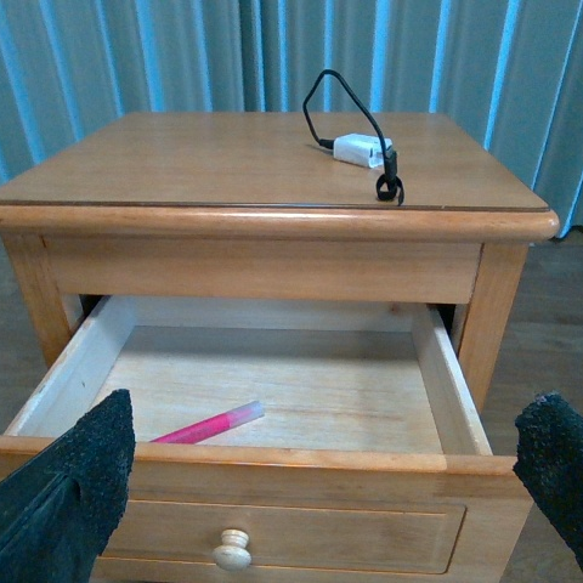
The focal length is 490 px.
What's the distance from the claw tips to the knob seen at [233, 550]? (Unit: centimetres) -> 25.2cm
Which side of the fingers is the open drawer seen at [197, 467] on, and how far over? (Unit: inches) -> left: 2.3in
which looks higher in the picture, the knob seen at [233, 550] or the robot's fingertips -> the robot's fingertips
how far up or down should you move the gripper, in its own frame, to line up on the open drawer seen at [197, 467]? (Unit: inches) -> down: 6.4in
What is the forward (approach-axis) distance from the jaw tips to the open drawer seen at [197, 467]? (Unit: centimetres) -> 12.3cm
